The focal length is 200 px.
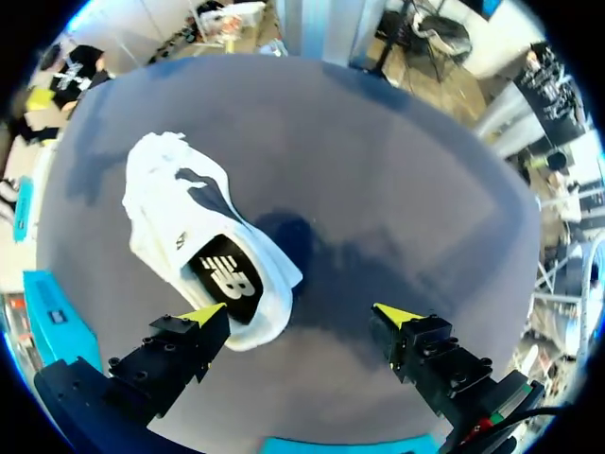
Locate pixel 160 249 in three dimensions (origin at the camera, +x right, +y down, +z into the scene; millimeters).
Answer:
(-112, 14, 130)

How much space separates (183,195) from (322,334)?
0.695 ft

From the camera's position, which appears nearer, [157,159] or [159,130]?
[157,159]

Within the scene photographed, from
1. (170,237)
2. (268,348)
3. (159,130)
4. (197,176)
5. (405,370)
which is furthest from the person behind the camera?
(159,130)

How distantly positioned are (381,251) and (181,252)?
0.21 meters

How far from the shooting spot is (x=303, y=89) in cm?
24.6

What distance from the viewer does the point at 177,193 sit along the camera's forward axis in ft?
0.47

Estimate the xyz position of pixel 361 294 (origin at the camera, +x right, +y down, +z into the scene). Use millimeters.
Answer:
(72, 75, 224)

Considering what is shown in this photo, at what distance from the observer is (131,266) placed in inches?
8.72

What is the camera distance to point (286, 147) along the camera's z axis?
9.36 inches

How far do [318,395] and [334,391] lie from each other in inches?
0.93

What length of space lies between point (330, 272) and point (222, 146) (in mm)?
214

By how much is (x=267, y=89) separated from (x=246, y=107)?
46mm

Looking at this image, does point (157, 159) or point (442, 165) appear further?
point (442, 165)

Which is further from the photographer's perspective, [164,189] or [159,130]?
[159,130]

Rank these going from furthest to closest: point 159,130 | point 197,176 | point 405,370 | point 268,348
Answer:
point 159,130 → point 268,348 → point 197,176 → point 405,370

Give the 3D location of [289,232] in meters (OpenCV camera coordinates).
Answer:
(-0.013, 0.001, 0.229)

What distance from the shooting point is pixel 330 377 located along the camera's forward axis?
0.699 feet

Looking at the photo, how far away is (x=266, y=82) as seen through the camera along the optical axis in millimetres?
246

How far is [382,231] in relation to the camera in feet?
0.76

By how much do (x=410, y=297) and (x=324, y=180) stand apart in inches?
7.41

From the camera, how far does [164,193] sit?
0.462 feet

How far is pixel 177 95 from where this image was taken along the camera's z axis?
245mm
